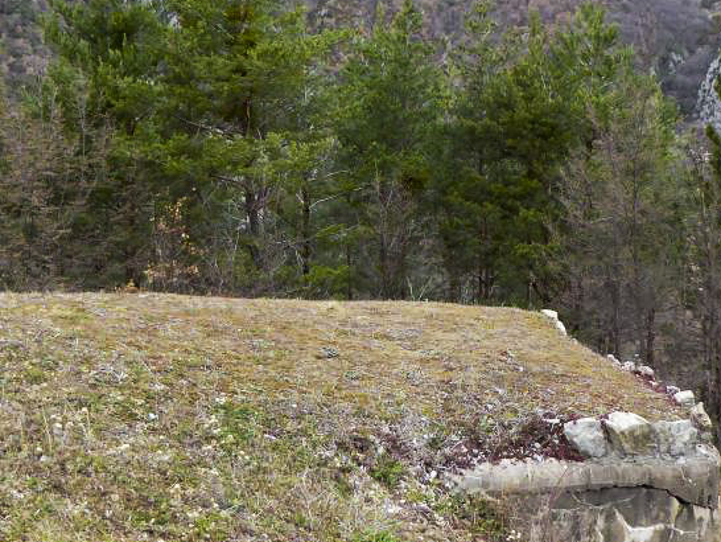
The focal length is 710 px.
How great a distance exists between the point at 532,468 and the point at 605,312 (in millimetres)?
11348

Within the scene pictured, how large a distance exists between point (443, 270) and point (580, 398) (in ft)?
39.8

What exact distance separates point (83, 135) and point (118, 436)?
1215 cm

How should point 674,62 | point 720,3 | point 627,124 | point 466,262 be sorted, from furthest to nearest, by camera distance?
point 720,3 > point 674,62 > point 466,262 > point 627,124

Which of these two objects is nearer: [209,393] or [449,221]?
[209,393]

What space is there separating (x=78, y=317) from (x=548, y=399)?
13.0 feet

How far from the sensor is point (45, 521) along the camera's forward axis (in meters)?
3.72

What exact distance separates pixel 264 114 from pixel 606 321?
28.5 ft

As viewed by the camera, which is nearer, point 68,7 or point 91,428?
point 91,428

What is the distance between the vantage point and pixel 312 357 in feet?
21.0

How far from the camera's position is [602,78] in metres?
16.0

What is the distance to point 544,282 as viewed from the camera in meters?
16.9

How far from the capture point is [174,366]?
5.64m

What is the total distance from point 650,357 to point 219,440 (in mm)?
13568

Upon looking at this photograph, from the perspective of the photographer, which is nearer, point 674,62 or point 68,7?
point 68,7

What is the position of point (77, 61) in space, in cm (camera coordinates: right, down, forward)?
(-560, -428, 1563)

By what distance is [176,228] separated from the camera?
14406 millimetres

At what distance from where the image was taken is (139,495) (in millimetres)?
4077

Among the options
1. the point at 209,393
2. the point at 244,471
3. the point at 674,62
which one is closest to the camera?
the point at 244,471

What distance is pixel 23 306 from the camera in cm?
664

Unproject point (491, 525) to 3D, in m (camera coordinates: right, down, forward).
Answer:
(0.90, 1.71, 4.77)

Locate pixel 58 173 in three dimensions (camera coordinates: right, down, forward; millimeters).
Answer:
(-5877, -1975, 15563)

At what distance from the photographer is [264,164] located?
512 inches
